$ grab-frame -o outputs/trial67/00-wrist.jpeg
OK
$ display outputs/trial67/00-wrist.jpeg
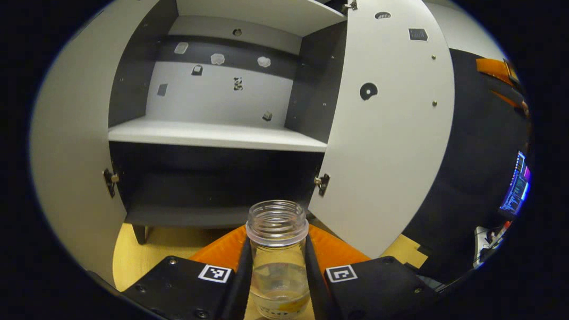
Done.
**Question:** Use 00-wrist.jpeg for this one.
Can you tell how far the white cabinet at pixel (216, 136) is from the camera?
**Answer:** In camera coordinates, the white cabinet at pixel (216, 136) has a depth of 295 millimetres.

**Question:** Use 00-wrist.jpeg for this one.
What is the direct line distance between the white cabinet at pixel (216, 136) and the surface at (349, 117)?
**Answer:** Measured point to point, the white cabinet at pixel (216, 136) and the surface at (349, 117) are 270 millimetres apart.

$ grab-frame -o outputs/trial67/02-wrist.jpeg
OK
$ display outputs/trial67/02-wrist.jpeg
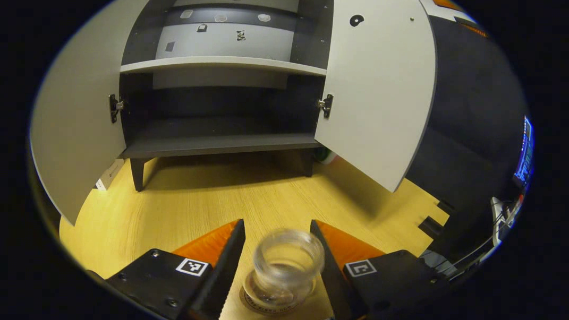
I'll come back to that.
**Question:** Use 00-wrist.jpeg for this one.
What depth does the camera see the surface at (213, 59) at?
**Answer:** The surface at (213, 59) lies at roughly 408 millimetres from the camera.

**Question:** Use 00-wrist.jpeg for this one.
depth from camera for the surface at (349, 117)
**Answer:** The z-distance from the camera to the surface at (349, 117) is 328 millimetres.

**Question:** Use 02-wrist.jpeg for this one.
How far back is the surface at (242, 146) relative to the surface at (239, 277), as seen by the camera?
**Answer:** Behind the surface at (239, 277), at a greater camera distance, sits the surface at (242, 146), by 145 millimetres.

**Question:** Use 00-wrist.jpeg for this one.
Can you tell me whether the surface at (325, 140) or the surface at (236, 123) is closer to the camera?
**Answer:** In the comparison between the surface at (325, 140) and the surface at (236, 123), the closer to the camera is the surface at (325, 140).

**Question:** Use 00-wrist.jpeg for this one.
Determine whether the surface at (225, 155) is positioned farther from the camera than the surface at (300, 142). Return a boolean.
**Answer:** true

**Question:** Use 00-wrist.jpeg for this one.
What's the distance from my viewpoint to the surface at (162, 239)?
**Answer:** The surface at (162, 239) has a depth from the camera of 307 millimetres.

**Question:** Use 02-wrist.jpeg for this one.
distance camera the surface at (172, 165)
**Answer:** The surface at (172, 165) has a depth from the camera of 411 millimetres.

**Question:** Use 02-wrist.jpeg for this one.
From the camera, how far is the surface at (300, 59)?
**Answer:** Looking through the camera, the surface at (300, 59) is about 466 millimetres away.

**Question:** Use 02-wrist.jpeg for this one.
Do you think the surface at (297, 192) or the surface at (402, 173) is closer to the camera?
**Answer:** Out of the surface at (297, 192) and the surface at (402, 173), closest to the camera is the surface at (402, 173).

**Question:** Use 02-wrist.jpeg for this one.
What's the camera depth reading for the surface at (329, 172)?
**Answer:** Relative to the camera, the surface at (329, 172) sits at a depth of 497 millimetres.

